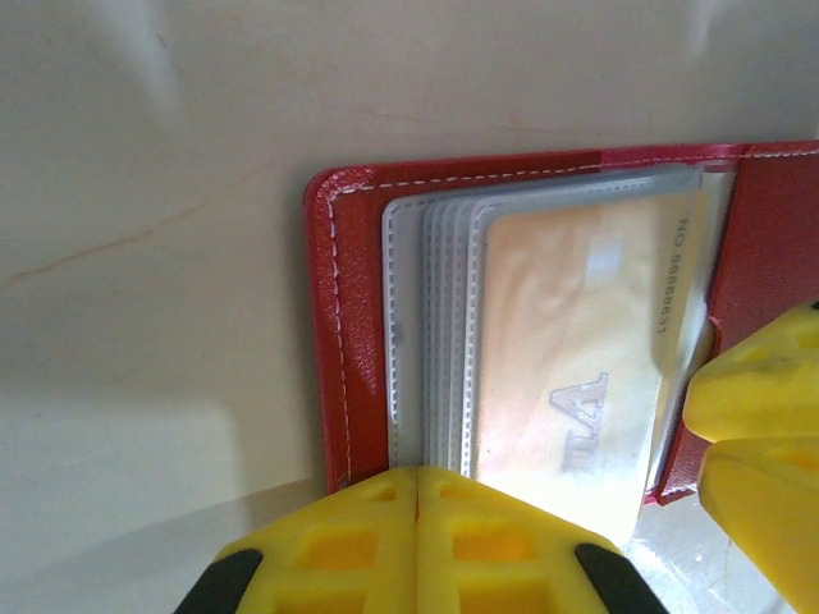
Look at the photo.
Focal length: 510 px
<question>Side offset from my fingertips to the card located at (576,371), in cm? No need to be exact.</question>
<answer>right 3</answer>
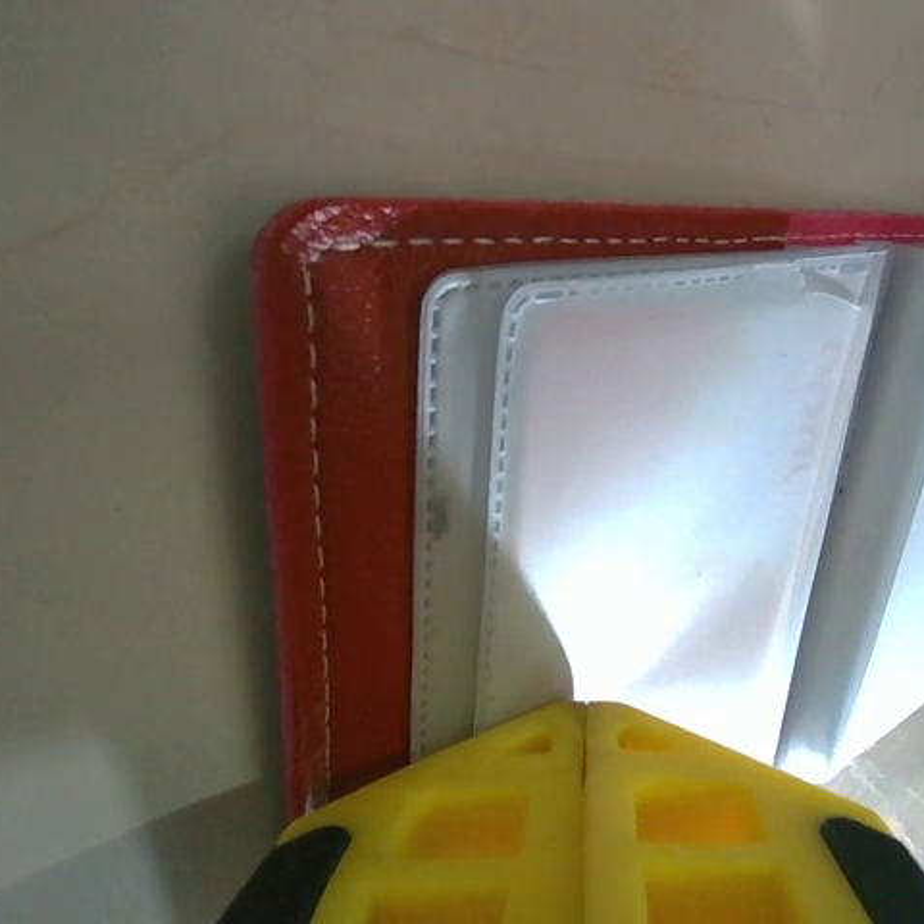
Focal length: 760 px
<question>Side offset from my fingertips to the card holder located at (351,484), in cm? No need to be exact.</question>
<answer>left 2</answer>
